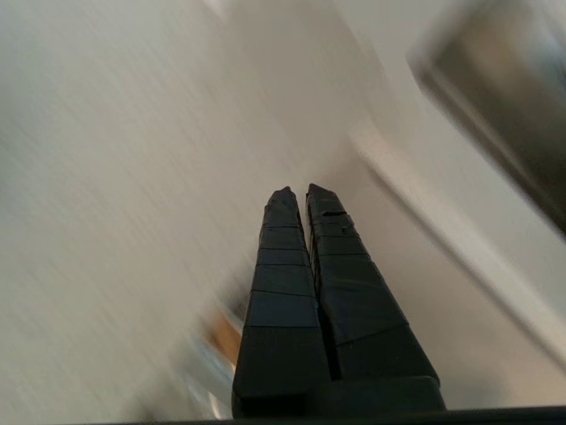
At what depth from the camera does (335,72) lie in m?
0.376

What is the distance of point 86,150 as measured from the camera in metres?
0.261

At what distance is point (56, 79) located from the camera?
0.867ft

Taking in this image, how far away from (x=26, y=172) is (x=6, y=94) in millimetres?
55

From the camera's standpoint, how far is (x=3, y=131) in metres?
0.245

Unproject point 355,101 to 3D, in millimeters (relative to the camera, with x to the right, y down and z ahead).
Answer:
(70, -108, 380)

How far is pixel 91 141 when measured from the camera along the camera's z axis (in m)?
0.264

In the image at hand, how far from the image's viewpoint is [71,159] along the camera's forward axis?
25.7 cm

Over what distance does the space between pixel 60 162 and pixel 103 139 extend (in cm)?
3.2

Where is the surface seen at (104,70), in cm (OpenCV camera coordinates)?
(-13.2, -10.4, 27.9)

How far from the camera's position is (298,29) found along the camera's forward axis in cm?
36.5

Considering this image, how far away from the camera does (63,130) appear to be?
0.848ft

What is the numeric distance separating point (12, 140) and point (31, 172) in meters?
0.025

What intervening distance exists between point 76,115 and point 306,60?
0.206 m

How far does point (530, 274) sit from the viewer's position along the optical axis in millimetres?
409

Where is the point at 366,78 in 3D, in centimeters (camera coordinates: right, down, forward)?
(8.4, -13.6, 39.7)
